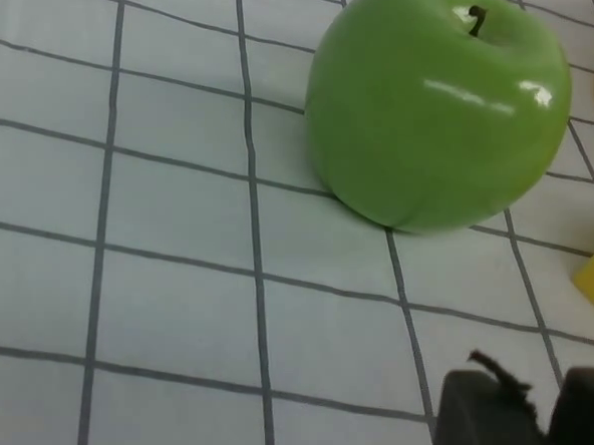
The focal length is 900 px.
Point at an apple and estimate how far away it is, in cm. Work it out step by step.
Pixel: (437, 92)
Endpoints: (318, 49), (548, 164)
Span in pixels = sqrt((548 - 318)^2 + (164 - 49)^2) = 257 px
Physical span: about 7.6 cm
Distance = focal length * physical span / span in pixels = 900 * 7.6 / 257 = 26.6 cm
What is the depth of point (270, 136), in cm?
31.2
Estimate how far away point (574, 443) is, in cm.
10.4
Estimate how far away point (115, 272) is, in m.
0.251
